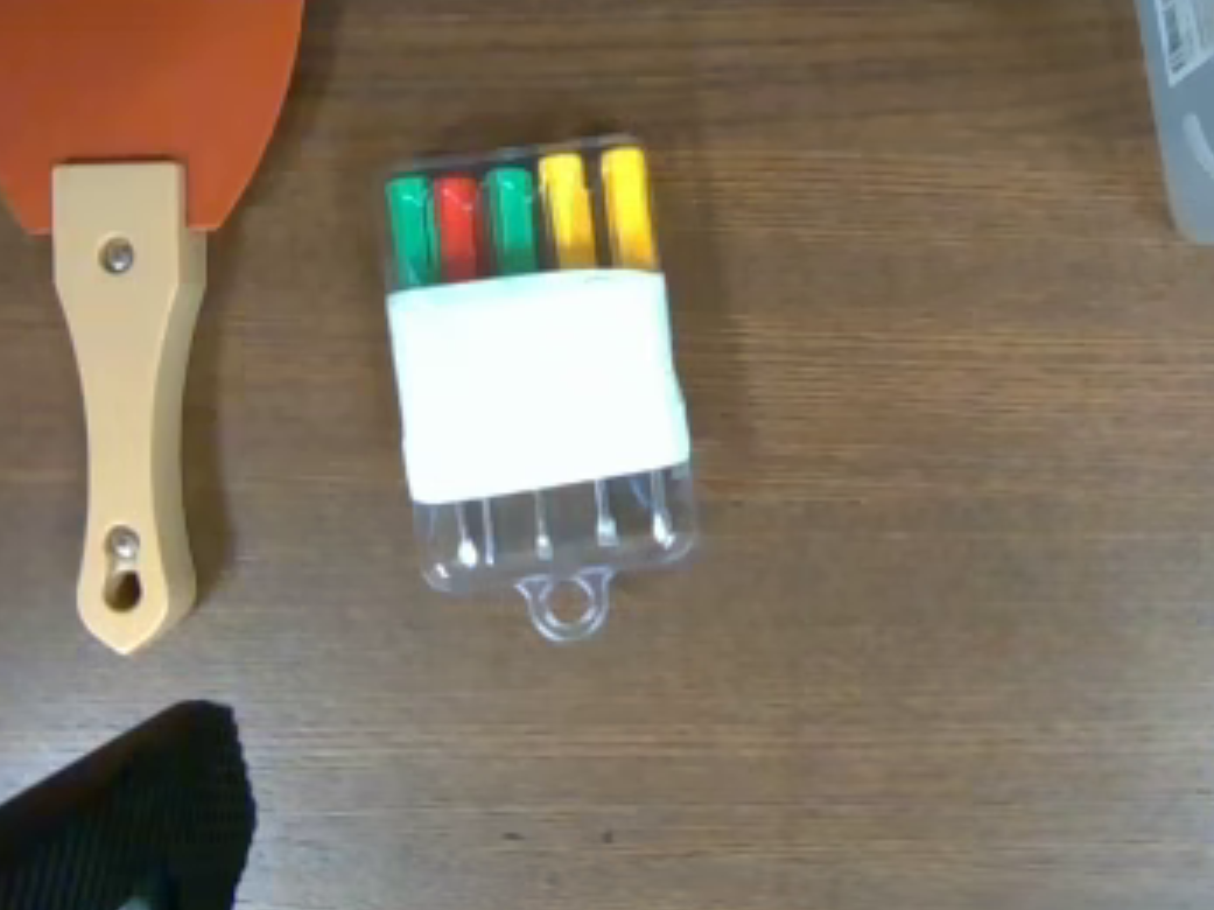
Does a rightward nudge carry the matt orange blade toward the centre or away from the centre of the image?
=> toward the centre
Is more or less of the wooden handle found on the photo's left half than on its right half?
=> more
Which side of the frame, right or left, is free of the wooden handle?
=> right
